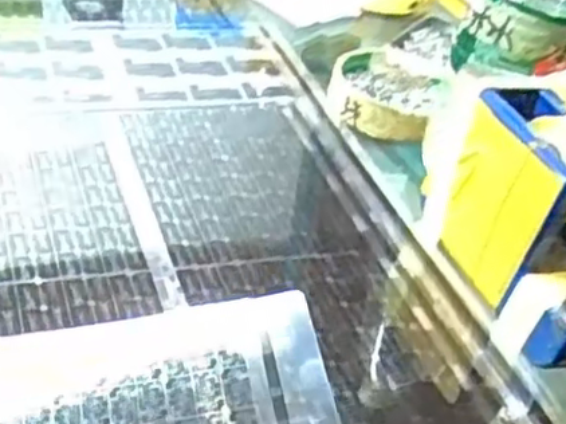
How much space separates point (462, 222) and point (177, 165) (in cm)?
15.7

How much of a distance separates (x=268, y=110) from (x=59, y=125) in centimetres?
13.2

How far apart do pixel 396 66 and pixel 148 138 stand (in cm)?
20.0

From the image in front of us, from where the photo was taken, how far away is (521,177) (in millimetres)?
389

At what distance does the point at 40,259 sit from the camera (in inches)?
14.71

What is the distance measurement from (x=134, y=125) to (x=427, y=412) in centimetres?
25.0

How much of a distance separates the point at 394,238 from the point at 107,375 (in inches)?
7.69

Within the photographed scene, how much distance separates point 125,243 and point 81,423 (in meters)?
0.127

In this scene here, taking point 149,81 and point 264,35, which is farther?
point 264,35

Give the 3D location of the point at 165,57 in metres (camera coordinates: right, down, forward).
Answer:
(-0.082, -0.105, 0.565)

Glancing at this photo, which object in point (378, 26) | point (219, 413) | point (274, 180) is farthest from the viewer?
point (378, 26)

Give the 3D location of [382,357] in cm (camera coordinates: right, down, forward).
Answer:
(4.4, 6.5, 36.5)

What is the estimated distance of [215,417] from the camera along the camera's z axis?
28.8 centimetres

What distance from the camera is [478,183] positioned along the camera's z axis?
0.415 meters

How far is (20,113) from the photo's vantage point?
477mm

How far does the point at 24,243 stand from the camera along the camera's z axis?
1.246 ft

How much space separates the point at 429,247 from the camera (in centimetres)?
44.6

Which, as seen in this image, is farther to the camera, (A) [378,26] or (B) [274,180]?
(A) [378,26]

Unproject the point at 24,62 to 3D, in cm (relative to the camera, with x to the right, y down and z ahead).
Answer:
(-16.9, -9.7, 52.6)

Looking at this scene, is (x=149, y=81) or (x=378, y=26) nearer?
(x=149, y=81)

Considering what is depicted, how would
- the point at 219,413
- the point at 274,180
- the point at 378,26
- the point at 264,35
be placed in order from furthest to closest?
the point at 378,26 > the point at 264,35 > the point at 274,180 > the point at 219,413

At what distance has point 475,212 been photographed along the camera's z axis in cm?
41.9

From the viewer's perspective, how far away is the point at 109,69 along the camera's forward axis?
21.28 inches
